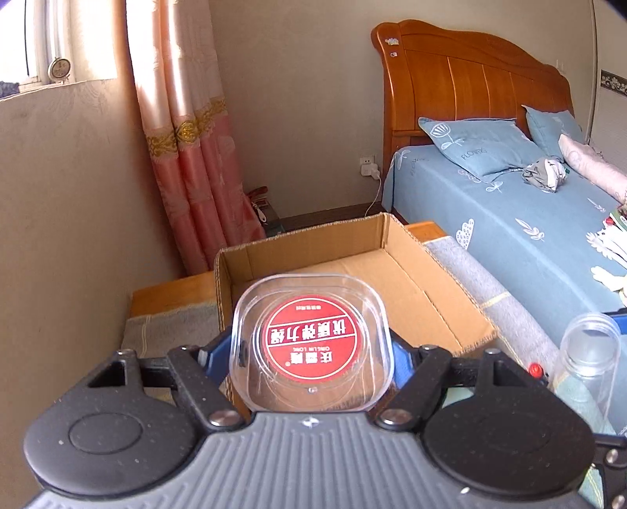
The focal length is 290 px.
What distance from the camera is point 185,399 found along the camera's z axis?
69mm

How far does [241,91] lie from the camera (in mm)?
1069

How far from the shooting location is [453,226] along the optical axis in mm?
922

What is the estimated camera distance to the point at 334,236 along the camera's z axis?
41.3 cm

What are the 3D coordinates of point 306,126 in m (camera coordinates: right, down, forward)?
(-0.018, -0.624, 1.244)

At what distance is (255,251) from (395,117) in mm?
1069

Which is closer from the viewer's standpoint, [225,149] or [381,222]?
[381,222]

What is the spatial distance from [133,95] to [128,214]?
1.012ft

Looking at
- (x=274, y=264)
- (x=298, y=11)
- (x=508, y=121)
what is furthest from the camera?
(x=508, y=121)

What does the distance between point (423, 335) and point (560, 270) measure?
1.783 feet

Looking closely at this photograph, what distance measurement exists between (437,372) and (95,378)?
110 millimetres

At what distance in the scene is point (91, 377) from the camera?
2.77 inches

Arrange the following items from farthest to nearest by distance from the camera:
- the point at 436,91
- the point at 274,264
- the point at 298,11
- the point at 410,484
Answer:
the point at 436,91 → the point at 298,11 → the point at 274,264 → the point at 410,484

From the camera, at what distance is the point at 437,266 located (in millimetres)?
319

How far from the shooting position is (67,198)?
27.1 centimetres

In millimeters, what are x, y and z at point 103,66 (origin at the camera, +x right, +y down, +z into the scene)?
(-391, -372, 352)

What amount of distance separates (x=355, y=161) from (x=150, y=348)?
1328mm

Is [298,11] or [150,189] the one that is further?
[298,11]

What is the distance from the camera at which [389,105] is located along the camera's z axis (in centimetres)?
112.2

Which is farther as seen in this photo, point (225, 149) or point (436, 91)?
point (436, 91)

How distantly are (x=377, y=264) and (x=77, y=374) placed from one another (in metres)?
0.422

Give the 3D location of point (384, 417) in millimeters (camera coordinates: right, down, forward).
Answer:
(17, 36, 60)

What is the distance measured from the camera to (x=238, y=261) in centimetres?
38.5
